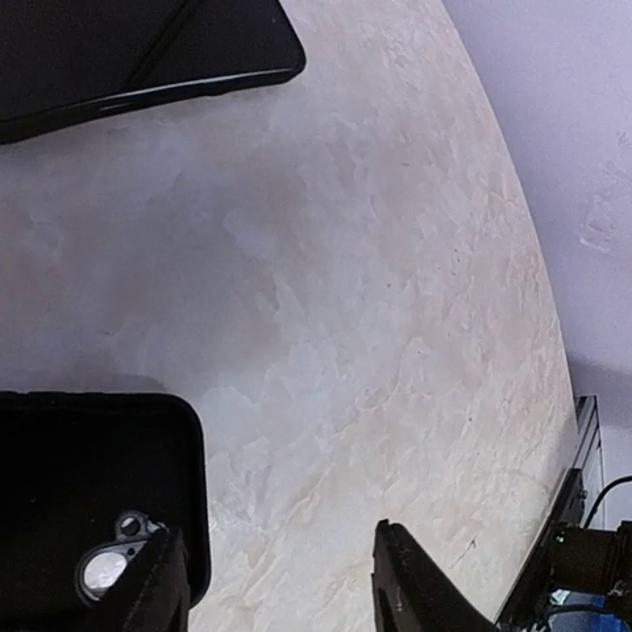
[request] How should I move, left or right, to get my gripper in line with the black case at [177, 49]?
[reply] Pretty sure it's left.
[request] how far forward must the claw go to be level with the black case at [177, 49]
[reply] Still 0.119 m.
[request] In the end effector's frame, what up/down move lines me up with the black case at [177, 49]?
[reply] The gripper should go 0.110 m up.
